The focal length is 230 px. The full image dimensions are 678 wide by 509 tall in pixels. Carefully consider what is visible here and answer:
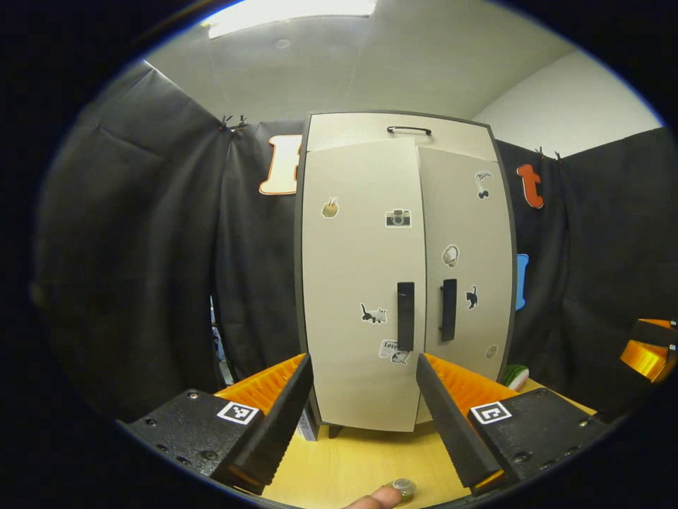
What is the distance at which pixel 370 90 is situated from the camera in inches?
59.22

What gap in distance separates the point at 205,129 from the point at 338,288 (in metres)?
0.83

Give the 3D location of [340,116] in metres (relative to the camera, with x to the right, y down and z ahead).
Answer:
(-0.008, -0.402, 0.480)

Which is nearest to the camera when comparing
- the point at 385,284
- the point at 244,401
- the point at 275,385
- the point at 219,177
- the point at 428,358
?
the point at 244,401

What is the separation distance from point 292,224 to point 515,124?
2.09 metres

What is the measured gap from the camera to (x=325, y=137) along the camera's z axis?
1.564 feet

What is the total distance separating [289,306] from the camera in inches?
32.16

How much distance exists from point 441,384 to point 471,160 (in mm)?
506

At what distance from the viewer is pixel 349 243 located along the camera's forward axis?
42.4 centimetres

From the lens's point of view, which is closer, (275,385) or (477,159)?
(275,385)

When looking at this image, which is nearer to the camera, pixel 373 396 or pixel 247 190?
pixel 373 396

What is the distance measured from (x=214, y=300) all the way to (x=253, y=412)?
0.82 meters

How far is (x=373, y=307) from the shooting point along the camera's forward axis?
0.40 meters

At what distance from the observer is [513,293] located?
0.40 meters

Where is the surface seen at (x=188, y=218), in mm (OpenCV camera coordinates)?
(-489, -129, 601)

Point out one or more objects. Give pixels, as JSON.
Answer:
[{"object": "pale cabinet", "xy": [402, 283]}, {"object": "black vertical handle", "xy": [405, 316]}]

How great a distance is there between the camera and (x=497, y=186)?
411 mm

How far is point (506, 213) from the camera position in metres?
0.41
